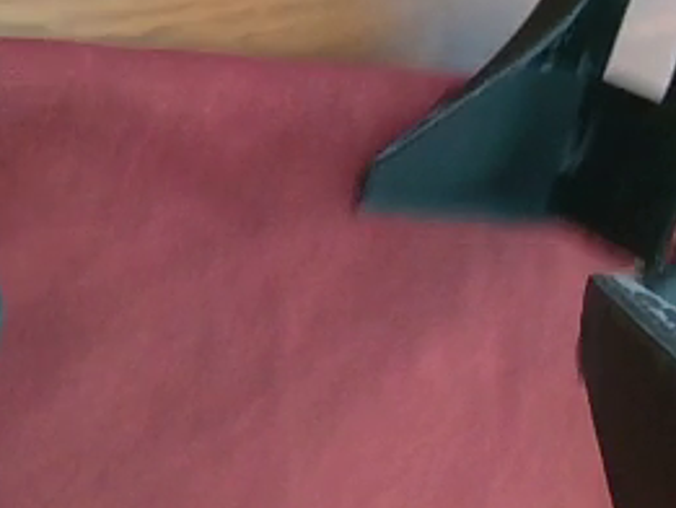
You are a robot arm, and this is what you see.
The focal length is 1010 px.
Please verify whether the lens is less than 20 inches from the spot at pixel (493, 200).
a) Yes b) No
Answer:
a
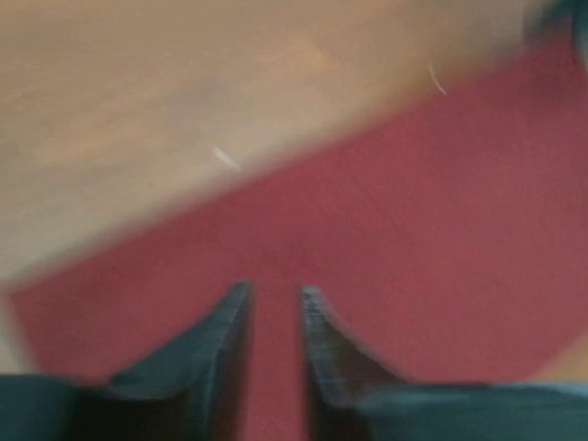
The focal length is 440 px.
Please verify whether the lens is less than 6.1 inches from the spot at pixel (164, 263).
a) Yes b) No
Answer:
b
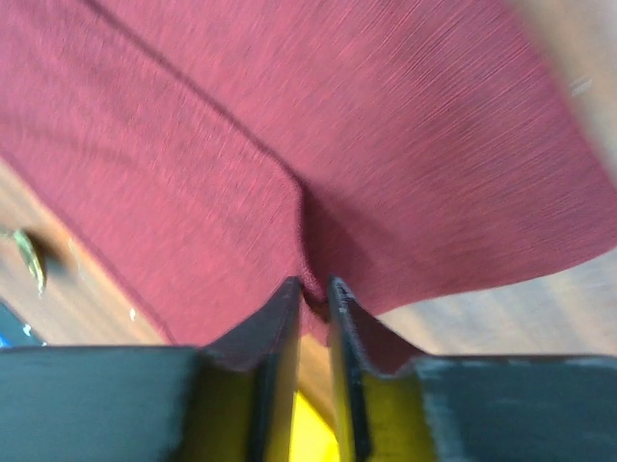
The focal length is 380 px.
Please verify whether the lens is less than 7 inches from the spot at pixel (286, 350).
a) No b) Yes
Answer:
b
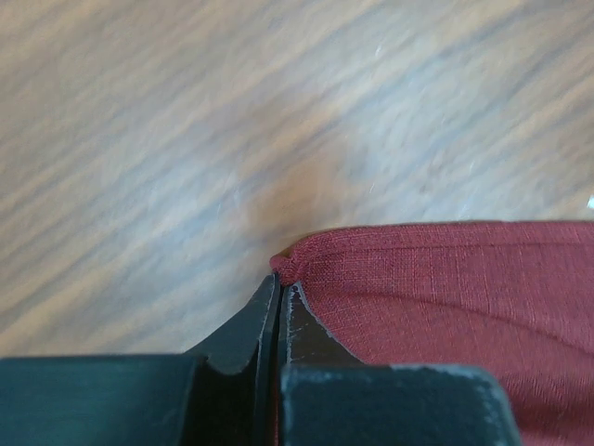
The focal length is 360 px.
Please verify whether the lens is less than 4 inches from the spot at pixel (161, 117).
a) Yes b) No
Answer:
b
